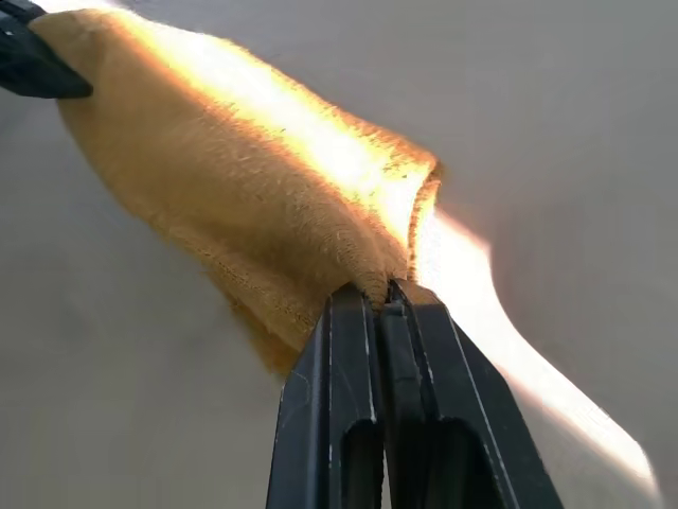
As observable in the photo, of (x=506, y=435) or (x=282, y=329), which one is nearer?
(x=506, y=435)

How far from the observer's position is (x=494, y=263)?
143mm

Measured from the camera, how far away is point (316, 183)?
0.106m

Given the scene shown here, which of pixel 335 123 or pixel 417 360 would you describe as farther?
pixel 335 123

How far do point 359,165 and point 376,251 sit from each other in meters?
0.043

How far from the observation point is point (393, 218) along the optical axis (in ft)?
0.369

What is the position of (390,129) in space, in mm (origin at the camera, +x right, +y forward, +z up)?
(24, 169, 50)

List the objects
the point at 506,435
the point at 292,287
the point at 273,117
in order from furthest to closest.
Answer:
the point at 273,117 → the point at 292,287 → the point at 506,435

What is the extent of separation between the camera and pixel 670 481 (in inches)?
4.40

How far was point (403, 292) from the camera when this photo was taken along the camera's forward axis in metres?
0.081

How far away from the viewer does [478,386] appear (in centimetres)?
6.2

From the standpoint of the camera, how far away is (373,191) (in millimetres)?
119

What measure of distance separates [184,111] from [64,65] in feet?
0.216

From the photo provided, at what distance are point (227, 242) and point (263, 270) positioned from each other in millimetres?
15

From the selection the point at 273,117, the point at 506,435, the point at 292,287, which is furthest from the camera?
the point at 273,117

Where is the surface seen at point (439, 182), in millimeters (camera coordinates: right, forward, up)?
(40, 155, 26)

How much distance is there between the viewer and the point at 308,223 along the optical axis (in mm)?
99

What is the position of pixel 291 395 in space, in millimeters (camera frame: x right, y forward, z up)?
(-6, 62, -21)

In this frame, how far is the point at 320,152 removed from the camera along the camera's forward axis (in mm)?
122

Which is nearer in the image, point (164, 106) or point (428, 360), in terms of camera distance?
point (428, 360)

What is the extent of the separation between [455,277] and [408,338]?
0.080 meters

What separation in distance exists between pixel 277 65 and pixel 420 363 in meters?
0.171

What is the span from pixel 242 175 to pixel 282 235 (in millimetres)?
23
